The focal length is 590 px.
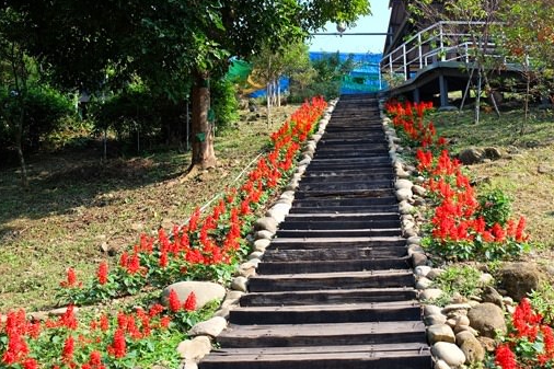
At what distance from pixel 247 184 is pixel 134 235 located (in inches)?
73.3

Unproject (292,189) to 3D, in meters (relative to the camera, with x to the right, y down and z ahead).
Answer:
(0.26, 0.09, 9.47)

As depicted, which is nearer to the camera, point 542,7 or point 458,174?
point 458,174

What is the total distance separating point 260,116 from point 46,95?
5.84 metres

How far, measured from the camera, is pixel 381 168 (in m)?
10.3

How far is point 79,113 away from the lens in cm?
1690

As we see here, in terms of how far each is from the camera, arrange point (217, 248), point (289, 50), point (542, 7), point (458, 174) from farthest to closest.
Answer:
point (289, 50) → point (542, 7) → point (458, 174) → point (217, 248)

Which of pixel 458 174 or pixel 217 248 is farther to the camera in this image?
pixel 458 174

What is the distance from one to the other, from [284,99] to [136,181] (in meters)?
11.9

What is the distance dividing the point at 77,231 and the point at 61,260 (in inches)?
48.8

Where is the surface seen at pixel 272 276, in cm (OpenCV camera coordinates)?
(-5, 100, 643)

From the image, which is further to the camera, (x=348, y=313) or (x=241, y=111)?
(x=241, y=111)

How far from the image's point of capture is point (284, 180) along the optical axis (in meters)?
10.0

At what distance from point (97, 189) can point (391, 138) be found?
5936 mm

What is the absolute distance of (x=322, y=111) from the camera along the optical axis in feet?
55.0

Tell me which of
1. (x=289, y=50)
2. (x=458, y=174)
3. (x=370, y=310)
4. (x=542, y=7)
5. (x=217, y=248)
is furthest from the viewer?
(x=289, y=50)

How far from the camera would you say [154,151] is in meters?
14.2

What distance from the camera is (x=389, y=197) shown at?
8661mm

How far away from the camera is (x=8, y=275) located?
7.41 meters

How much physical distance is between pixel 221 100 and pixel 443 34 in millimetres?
5648

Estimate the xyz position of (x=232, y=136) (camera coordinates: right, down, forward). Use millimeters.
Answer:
(-1095, -1195, 14908)

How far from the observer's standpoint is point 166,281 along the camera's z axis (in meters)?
6.52

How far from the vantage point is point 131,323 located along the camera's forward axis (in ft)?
16.2
